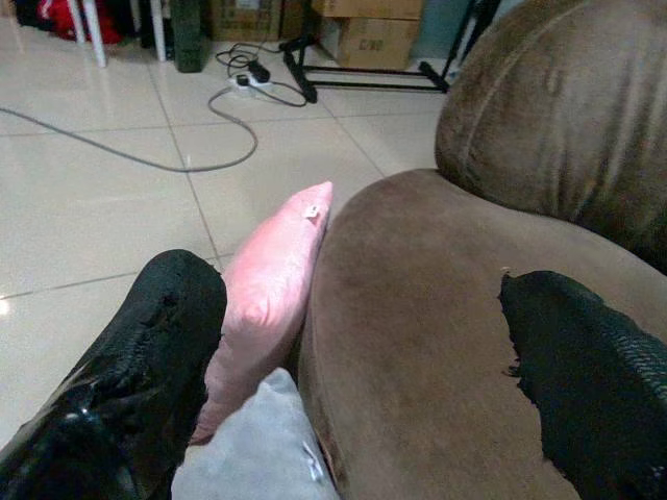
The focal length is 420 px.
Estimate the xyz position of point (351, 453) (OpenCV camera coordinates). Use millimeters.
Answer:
(15, 164, 329)

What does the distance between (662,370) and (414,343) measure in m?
0.32

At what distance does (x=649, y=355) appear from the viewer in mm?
63

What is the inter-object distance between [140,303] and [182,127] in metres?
1.30

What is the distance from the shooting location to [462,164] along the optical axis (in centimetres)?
57.0

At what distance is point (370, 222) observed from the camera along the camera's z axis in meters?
0.50

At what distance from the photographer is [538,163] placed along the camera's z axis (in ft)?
1.78

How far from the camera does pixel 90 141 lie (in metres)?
1.13

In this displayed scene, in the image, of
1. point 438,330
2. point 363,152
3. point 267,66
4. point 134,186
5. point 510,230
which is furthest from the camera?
point 267,66

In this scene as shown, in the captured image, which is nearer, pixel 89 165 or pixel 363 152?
pixel 89 165

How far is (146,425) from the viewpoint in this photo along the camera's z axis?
0.06 metres

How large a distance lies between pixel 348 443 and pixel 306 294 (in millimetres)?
177

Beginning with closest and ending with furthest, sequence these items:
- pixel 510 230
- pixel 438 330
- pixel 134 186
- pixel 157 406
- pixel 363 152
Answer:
pixel 157 406, pixel 438 330, pixel 510 230, pixel 134 186, pixel 363 152

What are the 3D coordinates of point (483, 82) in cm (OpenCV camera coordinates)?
(18.6, -20.1, 52.0)

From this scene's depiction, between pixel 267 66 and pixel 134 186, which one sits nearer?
pixel 134 186

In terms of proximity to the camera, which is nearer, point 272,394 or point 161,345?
point 161,345

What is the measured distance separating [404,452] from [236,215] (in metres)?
0.80

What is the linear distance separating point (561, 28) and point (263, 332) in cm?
48.2

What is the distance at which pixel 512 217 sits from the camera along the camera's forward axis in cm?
55.2

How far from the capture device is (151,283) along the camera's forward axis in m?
0.09

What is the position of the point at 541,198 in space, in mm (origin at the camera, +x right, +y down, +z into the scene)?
(287, -64, 576)

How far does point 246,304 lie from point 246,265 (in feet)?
0.23

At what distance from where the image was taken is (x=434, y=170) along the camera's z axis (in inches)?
25.11
